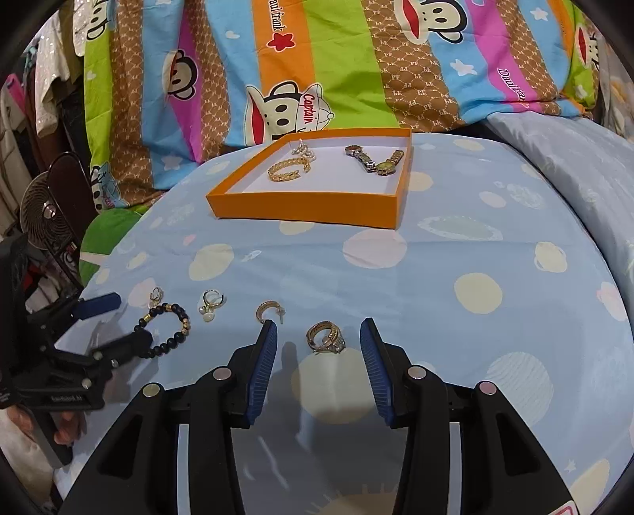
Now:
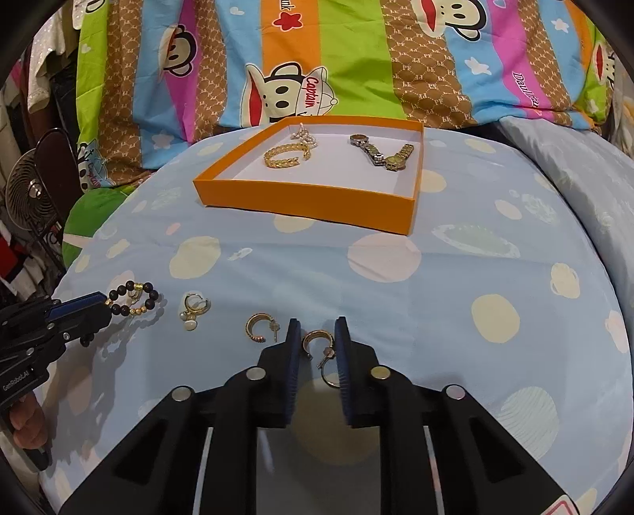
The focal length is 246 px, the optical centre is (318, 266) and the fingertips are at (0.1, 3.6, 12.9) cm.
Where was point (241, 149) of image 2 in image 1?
[247, 166]
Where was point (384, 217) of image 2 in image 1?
[374, 215]
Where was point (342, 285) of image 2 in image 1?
[338, 274]
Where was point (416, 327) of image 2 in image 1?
[402, 304]
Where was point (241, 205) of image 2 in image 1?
[250, 215]
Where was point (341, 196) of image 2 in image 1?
[336, 200]
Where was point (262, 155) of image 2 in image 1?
[266, 171]
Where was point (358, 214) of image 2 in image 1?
[351, 215]
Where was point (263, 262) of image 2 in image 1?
[270, 261]
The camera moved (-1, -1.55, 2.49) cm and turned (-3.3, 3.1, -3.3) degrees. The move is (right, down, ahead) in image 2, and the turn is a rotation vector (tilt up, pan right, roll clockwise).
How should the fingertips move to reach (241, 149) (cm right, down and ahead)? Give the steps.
Match in image 1: (247, 166)
Lens distortion: too large to triangulate
Depth by eye ≈ 26.6 cm
Right of the camera ≈ -9.5 cm
Down from the camera ≈ -14.4 cm
Offset = (right, down, depth) − fingertips = (-9.5, -14.4, 26.6) − (0.1, 3.6, 12.9) = (-9.6, -18.0, 13.7) cm
Is that point where the fingertips would close? no
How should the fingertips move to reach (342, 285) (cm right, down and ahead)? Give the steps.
Match in image 1: (338, 274)
Lens distortion: small
With the camera's turn undone = (338, 274) rotated by (3.3, -3.1, 3.3) degrees = (325, 261)
Parallax in y = 261 − 285 = -24 px
Pixels from centre = 261 − 266 = -5 px
Depth = (focal length × move down − pixels from centre × move ahead) / parallax = (246 × (-1.55) − (-5) × 2.49) / (-24) = (-381.3 − (-12.45)) / (-24) = -368.85 / (-24) = 15.4 cm
Right of the camera = (x − centre x) × depth / focal length = (342 − 318) × 15.4 / 246 = 1.5 cm
Down from the camera = (y − centre y) × depth / focal length = (285 − 266) × 15.4 / 246 = 1.2 cm
Offset = (right, down, depth) − fingertips = (1.5, 1.2, 15.4) − (0.1, 3.6, 12.9) = (1.4, -2.4, 2.5) cm
Is that point where the fingertips would close? no
